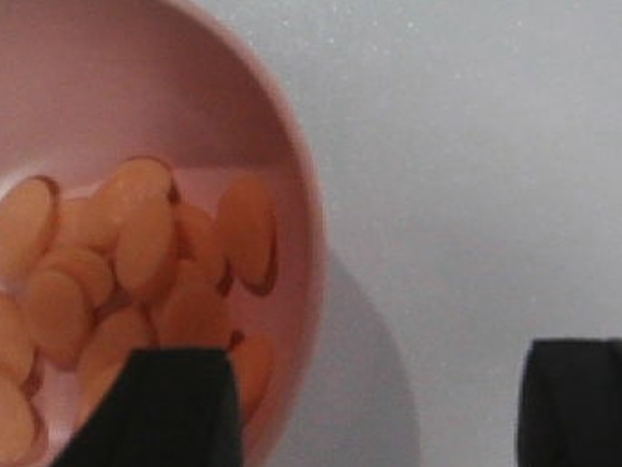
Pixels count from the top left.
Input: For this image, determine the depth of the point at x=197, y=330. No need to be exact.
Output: 9 in
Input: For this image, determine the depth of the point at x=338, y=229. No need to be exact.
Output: 10 in
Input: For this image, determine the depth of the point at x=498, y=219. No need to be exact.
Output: 9 in
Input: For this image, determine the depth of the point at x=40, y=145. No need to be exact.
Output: 10 in
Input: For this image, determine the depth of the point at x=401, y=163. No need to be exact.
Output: 10 in
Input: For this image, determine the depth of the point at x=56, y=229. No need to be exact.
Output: 10 in
